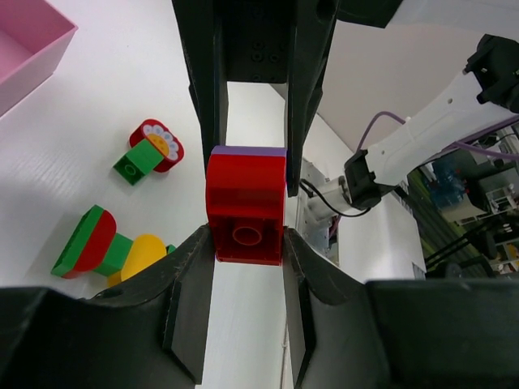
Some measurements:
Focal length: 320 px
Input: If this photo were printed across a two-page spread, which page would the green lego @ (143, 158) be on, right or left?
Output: left
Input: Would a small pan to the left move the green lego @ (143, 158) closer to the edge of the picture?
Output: no
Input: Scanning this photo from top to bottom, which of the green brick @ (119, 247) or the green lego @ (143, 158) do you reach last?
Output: the green brick
